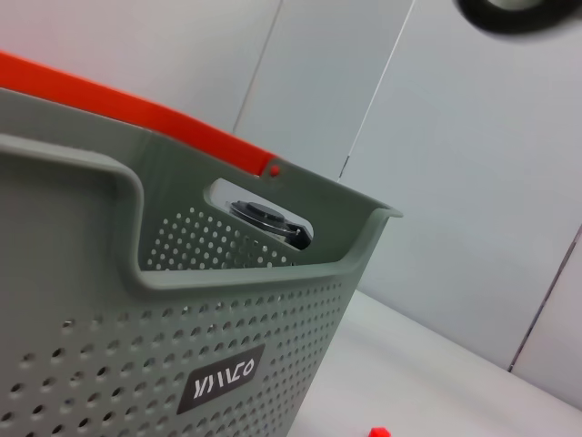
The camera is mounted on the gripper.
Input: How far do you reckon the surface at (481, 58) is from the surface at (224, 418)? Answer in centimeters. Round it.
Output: roughly 81 centimeters
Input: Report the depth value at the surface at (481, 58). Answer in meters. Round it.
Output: roughly 0.91 meters
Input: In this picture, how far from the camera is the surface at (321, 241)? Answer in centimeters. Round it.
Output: roughly 43 centimeters
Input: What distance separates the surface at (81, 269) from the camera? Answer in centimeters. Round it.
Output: roughly 16 centimeters
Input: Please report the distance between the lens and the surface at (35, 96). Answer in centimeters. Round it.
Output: roughly 40 centimeters
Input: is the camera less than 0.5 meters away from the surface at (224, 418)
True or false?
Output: true
